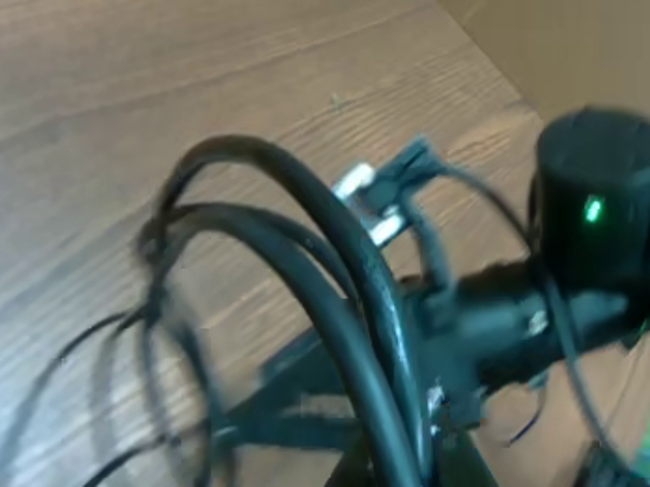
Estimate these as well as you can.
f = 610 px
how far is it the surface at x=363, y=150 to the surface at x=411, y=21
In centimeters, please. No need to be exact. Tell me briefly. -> Around 30 centimetres.
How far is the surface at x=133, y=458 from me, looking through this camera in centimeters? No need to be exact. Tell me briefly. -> Maybe 46 centimetres.
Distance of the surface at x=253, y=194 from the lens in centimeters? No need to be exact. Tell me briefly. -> The depth is 58 centimetres.
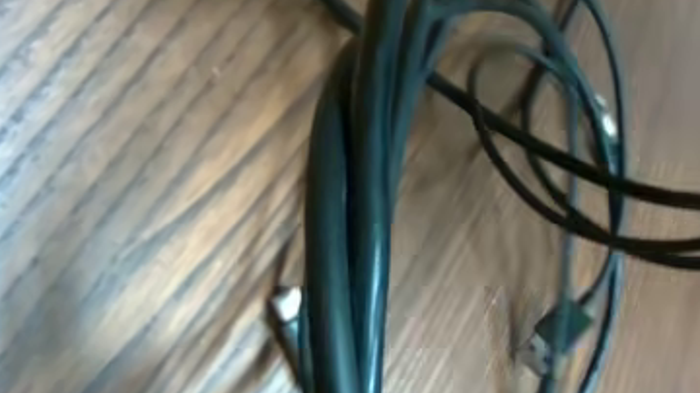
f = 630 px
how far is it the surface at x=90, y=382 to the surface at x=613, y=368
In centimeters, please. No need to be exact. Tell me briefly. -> Around 24 centimetres.
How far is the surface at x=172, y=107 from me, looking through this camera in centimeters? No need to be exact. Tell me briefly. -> Maybe 15 centimetres.
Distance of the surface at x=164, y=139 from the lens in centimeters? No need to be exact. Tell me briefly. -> The depth is 15 centimetres.
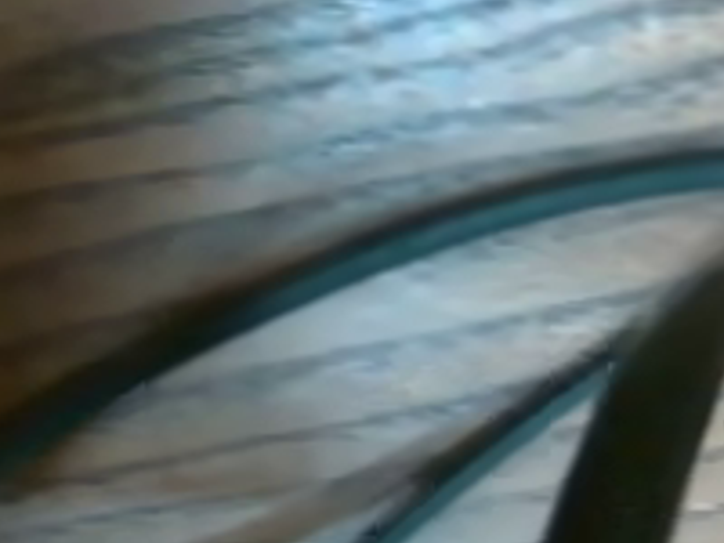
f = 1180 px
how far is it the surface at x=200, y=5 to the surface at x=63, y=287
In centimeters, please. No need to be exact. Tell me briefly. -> Around 3 centimetres.
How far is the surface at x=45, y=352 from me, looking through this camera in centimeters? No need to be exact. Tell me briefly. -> Maybe 11 centimetres.
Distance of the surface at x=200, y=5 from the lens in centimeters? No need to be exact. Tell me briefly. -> The depth is 11 centimetres.
